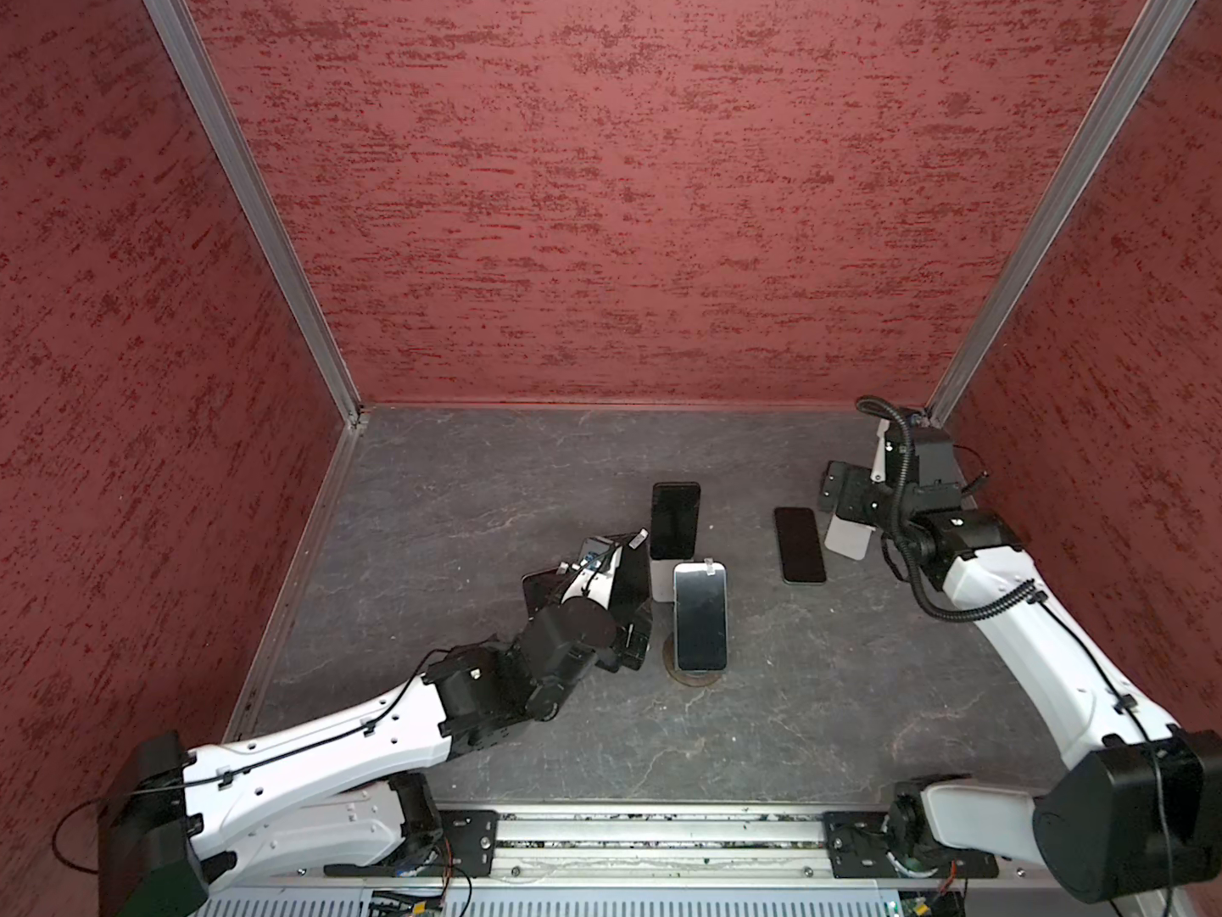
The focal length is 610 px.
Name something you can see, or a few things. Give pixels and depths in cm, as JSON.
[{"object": "rear black phone", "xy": [675, 517], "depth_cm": 109.4}]
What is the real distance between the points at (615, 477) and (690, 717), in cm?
44.2
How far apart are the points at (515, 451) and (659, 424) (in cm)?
28.7
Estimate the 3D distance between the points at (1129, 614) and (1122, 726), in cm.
50.2
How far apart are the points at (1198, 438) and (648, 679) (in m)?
0.740
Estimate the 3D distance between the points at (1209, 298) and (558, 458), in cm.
92.6
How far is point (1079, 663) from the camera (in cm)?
46.1
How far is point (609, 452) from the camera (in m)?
1.168
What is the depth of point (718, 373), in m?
1.193
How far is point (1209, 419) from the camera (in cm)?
70.0
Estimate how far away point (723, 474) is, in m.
1.138
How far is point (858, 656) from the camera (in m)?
0.920
